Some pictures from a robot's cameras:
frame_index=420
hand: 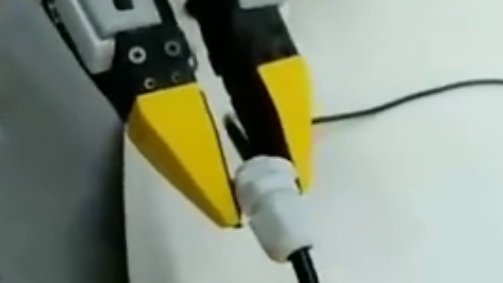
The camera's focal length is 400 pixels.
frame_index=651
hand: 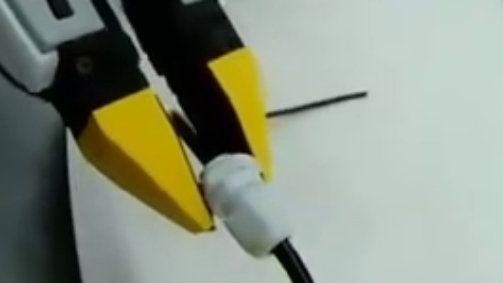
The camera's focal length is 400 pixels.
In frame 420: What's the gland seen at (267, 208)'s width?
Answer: 2.1cm
